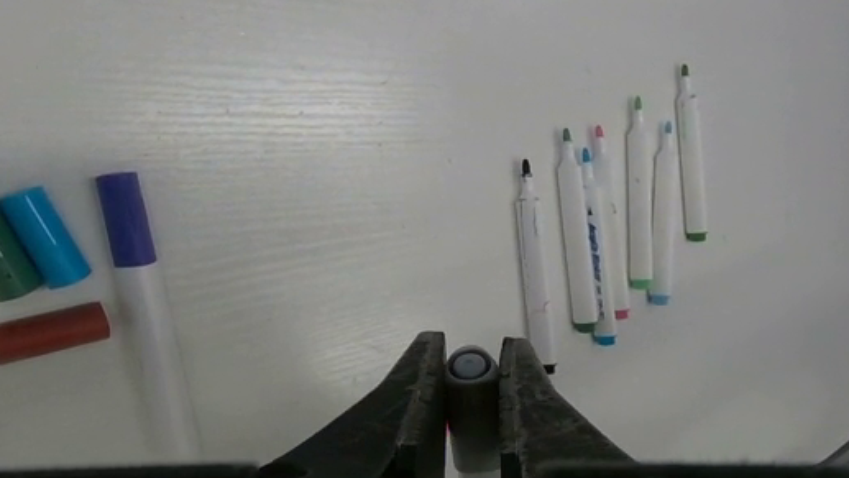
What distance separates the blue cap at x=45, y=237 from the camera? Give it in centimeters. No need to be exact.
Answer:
19 cm.
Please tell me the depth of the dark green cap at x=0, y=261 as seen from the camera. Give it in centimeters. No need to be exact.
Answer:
18 cm.
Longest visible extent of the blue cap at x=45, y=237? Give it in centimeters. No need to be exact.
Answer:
3 cm.
